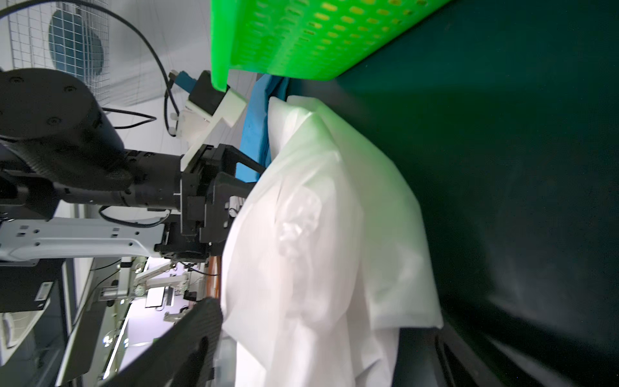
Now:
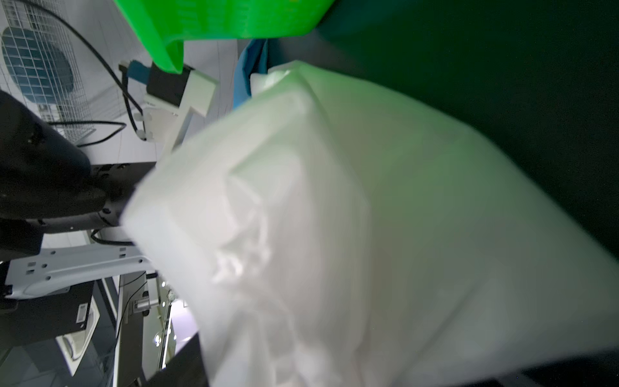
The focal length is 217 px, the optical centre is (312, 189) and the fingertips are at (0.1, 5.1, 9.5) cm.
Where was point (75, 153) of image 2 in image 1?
[116, 138]
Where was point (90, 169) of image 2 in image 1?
[123, 153]
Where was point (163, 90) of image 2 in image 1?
[201, 99]
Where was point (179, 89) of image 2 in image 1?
[215, 101]
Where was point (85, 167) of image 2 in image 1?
[121, 151]
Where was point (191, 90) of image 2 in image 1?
[226, 104]
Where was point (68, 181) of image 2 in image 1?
[106, 161]
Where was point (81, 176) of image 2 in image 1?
[116, 158]
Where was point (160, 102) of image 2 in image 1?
[196, 108]
